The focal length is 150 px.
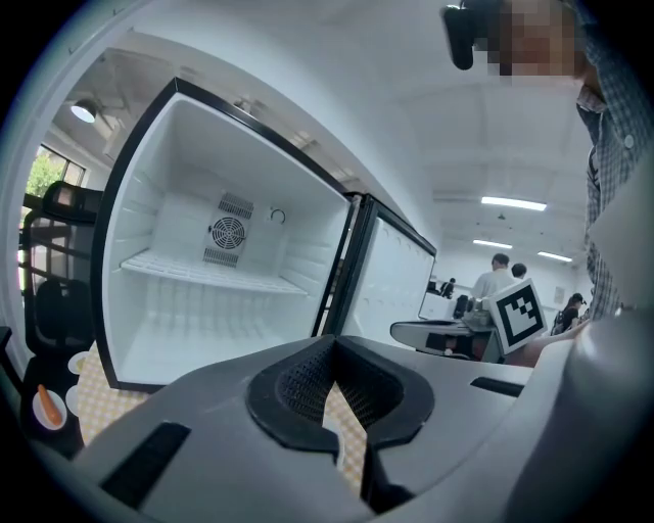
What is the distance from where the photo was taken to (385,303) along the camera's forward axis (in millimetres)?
407

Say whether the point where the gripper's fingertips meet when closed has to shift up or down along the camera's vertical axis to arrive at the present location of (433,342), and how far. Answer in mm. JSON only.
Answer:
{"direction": "down", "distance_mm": 50}

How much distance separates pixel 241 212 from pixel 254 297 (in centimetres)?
25.0

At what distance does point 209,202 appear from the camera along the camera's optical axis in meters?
0.304

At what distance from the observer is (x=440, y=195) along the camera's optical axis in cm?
334.8

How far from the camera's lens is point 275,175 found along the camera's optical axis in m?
0.274

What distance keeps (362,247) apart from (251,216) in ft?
0.997

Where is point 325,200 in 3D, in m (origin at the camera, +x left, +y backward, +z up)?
(0.010, -0.345, 0.141)

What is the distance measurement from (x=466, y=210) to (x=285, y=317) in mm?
5104

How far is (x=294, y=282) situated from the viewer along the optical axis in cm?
40.2

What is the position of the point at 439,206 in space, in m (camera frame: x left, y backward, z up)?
(-3.065, -3.644, 1.513)

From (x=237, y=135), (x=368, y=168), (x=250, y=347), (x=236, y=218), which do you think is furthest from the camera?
(x=368, y=168)

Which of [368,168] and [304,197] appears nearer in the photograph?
[304,197]

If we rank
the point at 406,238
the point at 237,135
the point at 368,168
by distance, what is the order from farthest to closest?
the point at 368,168
the point at 406,238
the point at 237,135

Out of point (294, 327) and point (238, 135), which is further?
point (294, 327)

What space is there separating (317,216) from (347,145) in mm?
1331

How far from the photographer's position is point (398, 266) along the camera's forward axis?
410mm

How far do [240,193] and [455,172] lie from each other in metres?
3.971

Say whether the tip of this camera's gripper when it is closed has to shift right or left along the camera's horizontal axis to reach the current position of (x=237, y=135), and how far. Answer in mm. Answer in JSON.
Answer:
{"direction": "left", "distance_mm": 144}

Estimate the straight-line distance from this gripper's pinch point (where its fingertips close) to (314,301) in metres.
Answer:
0.241

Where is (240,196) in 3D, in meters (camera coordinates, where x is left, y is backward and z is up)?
(0.233, -0.352, 0.168)

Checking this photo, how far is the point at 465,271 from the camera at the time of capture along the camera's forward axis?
411.4cm

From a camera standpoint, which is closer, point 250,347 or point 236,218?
point 250,347

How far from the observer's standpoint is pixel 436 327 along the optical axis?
0.543 feet

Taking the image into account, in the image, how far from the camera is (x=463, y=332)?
0.140m

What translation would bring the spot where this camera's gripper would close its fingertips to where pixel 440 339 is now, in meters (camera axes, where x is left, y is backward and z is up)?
(-0.129, -0.044, -0.044)

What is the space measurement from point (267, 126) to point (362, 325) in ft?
1.479
